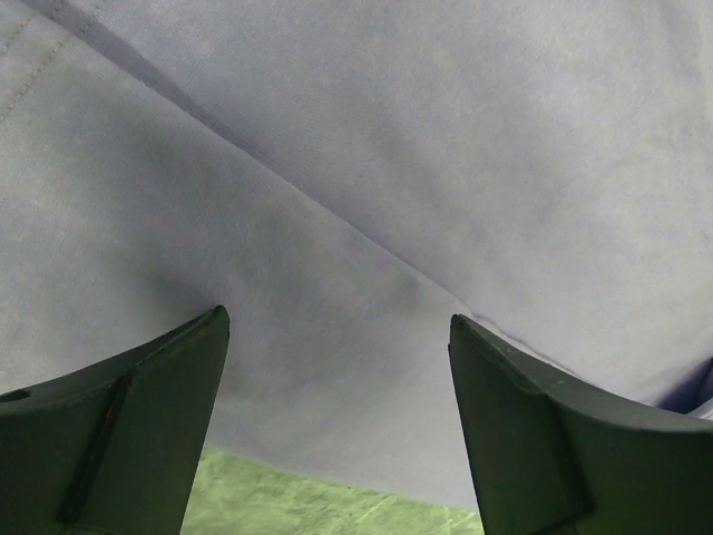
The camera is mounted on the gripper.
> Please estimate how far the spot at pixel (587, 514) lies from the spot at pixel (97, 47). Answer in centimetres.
approximately 14.8 centimetres
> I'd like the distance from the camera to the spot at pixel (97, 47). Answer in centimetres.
approximately 11.2 centimetres
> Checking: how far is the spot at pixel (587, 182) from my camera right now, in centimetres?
approximately 19.6 centimetres
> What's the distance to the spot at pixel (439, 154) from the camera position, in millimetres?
approximately 163 millimetres
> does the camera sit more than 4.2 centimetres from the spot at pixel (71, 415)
yes
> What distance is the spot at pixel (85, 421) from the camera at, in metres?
approximately 0.072 metres
